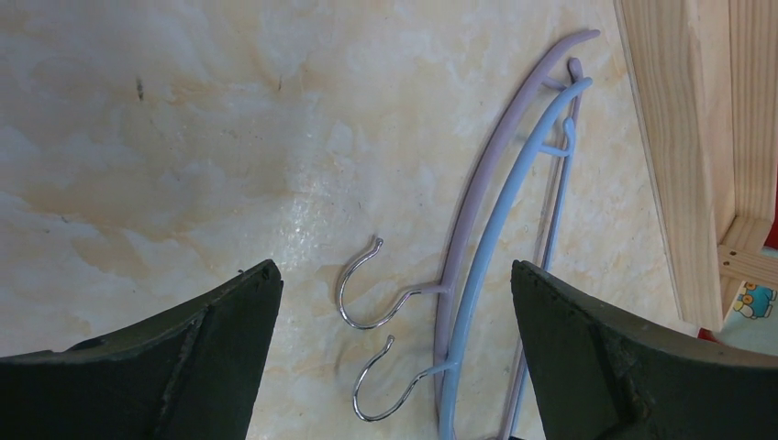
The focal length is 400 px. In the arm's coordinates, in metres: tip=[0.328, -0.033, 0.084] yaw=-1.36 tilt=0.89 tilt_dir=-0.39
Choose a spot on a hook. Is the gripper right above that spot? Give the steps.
Hook: pixel (368, 256)
Going straight down, the gripper lands at: (314, 235)
Error right in the picture ≈ 0.033 m
Error up in the picture ≈ -0.015 m
Picture right, in the arm's axes = (cos(yaw), sin(yaw)) = (cos(-1.36), sin(-1.36)) = (0.209, -0.978)
Picture up, in the arm's axes = (-sin(yaw), cos(yaw)) = (0.978, 0.209)
Move = error right × picture right + error up × picture up = 0.033 × (0.209, -0.978) + (-0.015) × (0.978, 0.209) = (-0.008, -0.035) m
Goal = tip + move = (0.328, -0.033) + (-0.008, -0.035) = (0.320, -0.068) m
Length of the move = √((-0.008)² + (-0.035)²) = 0.036 m
Lined up (within 0.02 m)? 0.036 ≥ 0.02, so no
